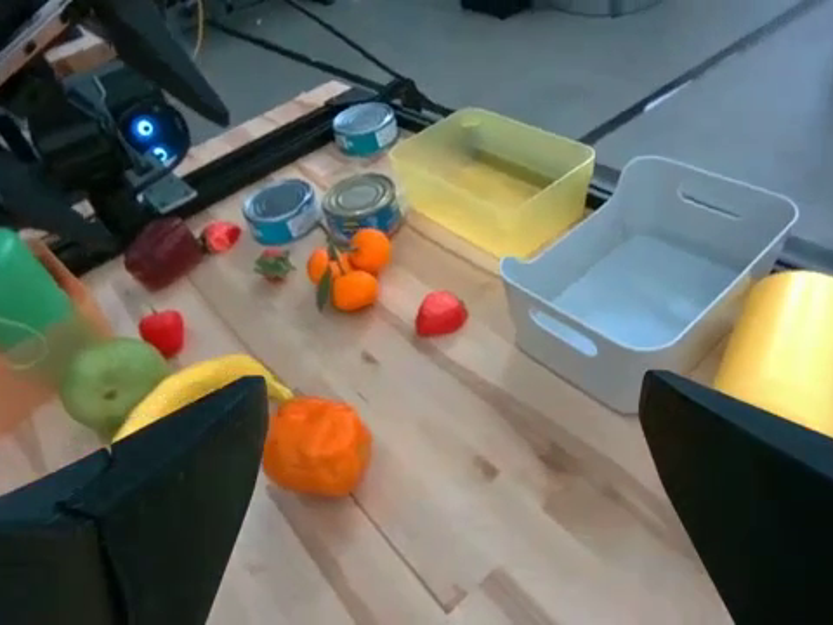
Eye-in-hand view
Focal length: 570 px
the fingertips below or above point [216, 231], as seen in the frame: below
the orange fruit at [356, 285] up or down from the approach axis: down
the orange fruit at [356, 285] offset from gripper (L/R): left 6 centimeters
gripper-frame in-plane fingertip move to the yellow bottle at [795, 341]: right 22 centimeters / down 8 centimeters
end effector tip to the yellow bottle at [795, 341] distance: 32 centimeters
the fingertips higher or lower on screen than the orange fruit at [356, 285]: lower
